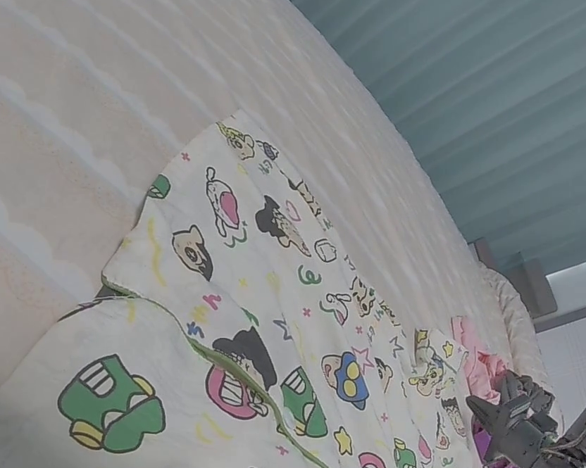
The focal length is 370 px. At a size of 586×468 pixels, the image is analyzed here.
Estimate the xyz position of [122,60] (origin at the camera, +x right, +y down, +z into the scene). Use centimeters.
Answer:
(-13.3, -15.6, 29.0)

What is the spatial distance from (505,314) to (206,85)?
1400mm

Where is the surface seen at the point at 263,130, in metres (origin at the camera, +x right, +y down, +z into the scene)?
(-0.030, -0.114, 0.414)

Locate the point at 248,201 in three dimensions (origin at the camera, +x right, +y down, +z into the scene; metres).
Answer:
(-0.035, -0.027, 0.306)

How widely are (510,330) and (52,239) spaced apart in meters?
1.50

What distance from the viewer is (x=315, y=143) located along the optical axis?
52.5 centimetres

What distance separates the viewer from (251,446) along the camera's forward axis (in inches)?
7.35

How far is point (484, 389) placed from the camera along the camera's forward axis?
2.106 ft

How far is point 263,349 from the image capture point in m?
0.23

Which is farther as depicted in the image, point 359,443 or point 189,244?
point 359,443

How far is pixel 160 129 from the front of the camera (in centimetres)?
27.5

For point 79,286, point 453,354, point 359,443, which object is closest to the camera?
point 79,286

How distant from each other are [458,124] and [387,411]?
147.8 cm

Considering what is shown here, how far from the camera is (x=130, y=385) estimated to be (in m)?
0.14

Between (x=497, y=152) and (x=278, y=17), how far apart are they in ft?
3.83

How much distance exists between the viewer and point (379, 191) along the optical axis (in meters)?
0.67

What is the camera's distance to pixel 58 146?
192 mm

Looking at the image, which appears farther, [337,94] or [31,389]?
[337,94]

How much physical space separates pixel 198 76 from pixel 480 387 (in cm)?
68.0

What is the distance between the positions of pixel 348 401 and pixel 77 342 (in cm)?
22.9

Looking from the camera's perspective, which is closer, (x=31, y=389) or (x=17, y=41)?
(x=31, y=389)

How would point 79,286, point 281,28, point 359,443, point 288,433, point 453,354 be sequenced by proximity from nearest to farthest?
point 79,286
point 288,433
point 359,443
point 453,354
point 281,28

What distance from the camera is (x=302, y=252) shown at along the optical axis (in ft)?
1.07
